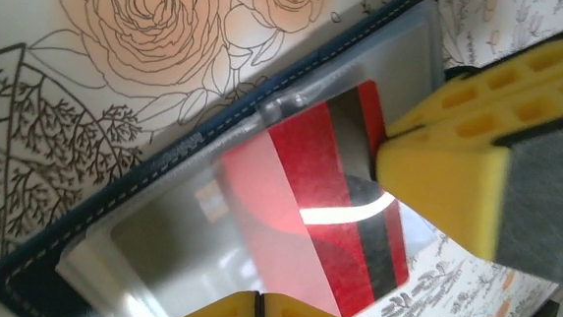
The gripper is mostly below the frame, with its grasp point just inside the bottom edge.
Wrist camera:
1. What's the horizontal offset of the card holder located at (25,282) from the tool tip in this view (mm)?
left: 53 mm
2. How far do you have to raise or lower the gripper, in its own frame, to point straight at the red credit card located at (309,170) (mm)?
up: 22 mm
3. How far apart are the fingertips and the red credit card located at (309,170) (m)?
approximately 0.043 m
